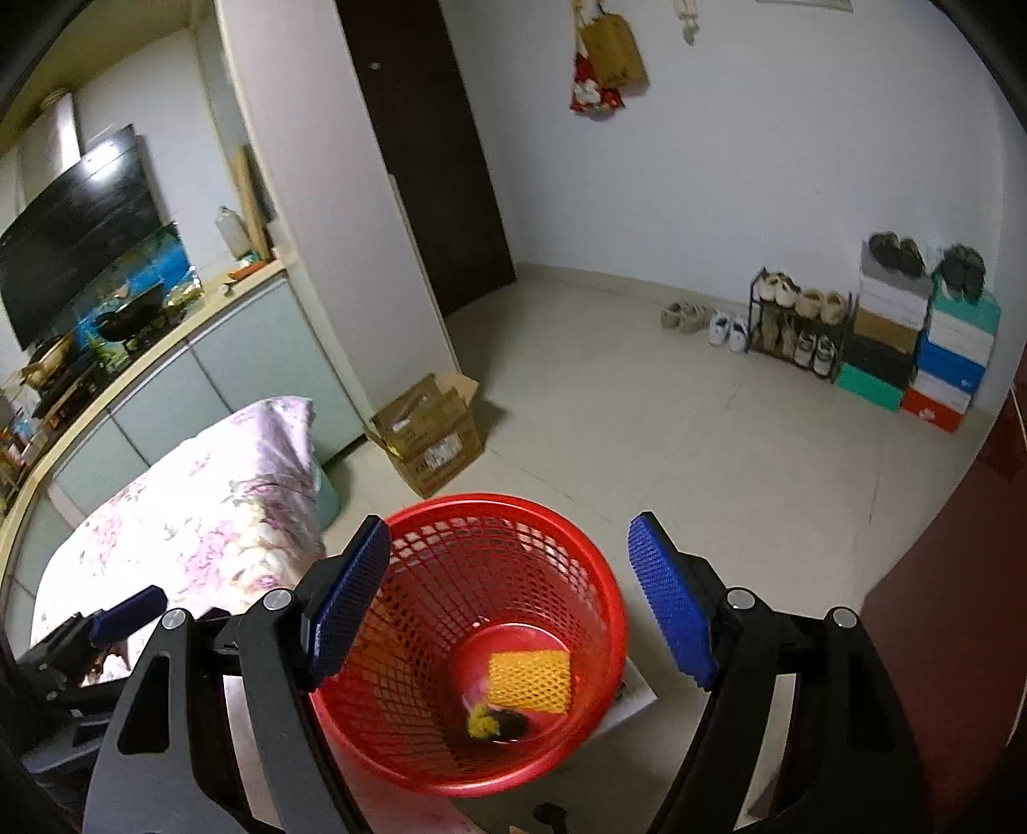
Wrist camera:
The cardboard box at (425,430) measures 0.314 m across.
Seen from the camera, of the yellow sponge and the cardboard box at (425,430) the further one is the cardboard box.
In camera coordinates, the red basket has a depth of 0.317 m.
